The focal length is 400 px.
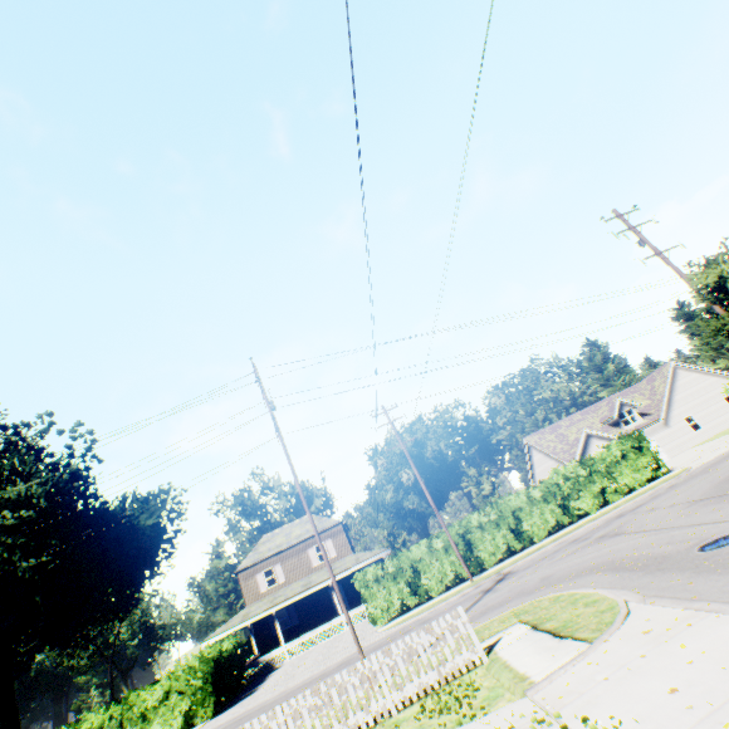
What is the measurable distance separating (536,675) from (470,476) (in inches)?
1769

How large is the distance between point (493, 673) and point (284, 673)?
22411 millimetres

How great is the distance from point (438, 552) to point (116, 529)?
42562 mm

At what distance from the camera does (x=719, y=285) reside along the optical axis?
14.5 metres

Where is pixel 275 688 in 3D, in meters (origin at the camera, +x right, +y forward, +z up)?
(-4.68, 20.95, -17.06)

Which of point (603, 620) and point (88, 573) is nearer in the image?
point (603, 620)

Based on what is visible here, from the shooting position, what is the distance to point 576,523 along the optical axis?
25.6m

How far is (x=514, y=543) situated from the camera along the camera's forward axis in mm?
25408

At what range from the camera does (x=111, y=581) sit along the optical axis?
52555 millimetres

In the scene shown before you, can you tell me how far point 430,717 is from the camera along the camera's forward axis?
8325 millimetres

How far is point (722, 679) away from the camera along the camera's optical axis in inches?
202

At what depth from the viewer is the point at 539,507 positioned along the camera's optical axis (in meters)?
26.4

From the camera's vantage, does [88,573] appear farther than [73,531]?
Yes

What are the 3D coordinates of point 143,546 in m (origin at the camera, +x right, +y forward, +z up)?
(-25.76, 46.32, -21.29)

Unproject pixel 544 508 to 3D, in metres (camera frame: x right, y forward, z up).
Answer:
(11.75, 26.43, -9.48)

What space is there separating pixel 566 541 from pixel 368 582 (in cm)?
1175

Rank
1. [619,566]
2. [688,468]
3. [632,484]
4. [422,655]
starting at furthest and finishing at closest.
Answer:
[632,484] > [688,468] > [619,566] > [422,655]

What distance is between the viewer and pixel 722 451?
25.2 meters

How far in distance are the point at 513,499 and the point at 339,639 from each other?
15765mm

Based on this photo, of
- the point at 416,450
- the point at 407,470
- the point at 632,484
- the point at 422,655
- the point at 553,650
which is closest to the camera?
the point at 553,650

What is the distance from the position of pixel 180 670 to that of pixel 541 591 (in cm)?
2129

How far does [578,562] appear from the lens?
604 inches
